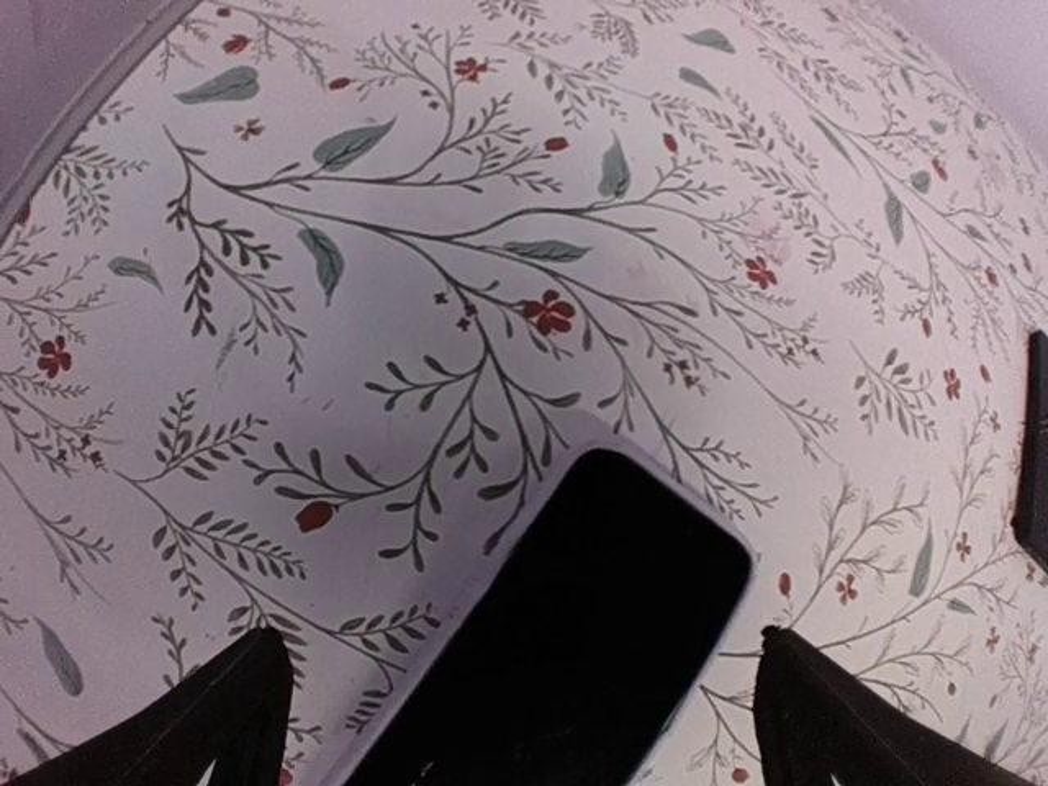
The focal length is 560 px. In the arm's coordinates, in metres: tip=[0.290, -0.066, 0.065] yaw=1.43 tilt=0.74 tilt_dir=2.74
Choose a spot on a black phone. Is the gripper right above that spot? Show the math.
Black phone: pixel (559, 683)
Spot straight below the gripper: (480, 627)
Gap right in the picture ≈ 0.022 m
Gap up in the picture ≈ -0.017 m
Picture right, in the arm's axes = (cos(yaw), sin(yaw)) = (cos(1.43), sin(1.43)) = (0.140, 0.990)
Picture up, in the arm's axes = (-sin(yaw), cos(yaw)) = (-0.990, 0.140)
Move = gap right · picture right + gap up · picture up = 0.022 · (0.140, 0.990) + (-0.017) · (-0.990, 0.140) = (0.020, 0.019) m
Target = tip + move = (0.290, -0.066) + (0.020, 0.019) = (0.310, -0.047) m
Length of the move = √(0.020² + 0.019²) = 0.028 m
Lined up (within 0.02 m)? 0.028 ≥ 0.02, so no
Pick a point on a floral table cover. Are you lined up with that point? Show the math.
Floral table cover: pixel (365, 257)
Spot straight below the gripper: (480, 627)
Gap right in the picture ≈ -0.036 m
Gap up in the picture ≈ 0.107 m
Picture right, in the arm's axes = (cos(yaw), sin(yaw)) = (cos(1.43), sin(1.43)) = (0.140, 0.990)
Picture up, in the arm's axes = (-sin(yaw), cos(yaw)) = (-0.990, 0.140)
Move = gap right · picture right + gap up · picture up = -0.036 · (0.140, 0.990) + 0.107 · (-0.990, 0.140) = (-0.111, -0.021) m
Target = tip + move = (0.290, -0.066) + (-0.111, -0.021) = (0.179, -0.087) m
Length of the move = √((-0.111)² + (-0.021)²) = 0.113 m
Lined up (within 0.02 m)? 0.113 ≥ 0.02, so no
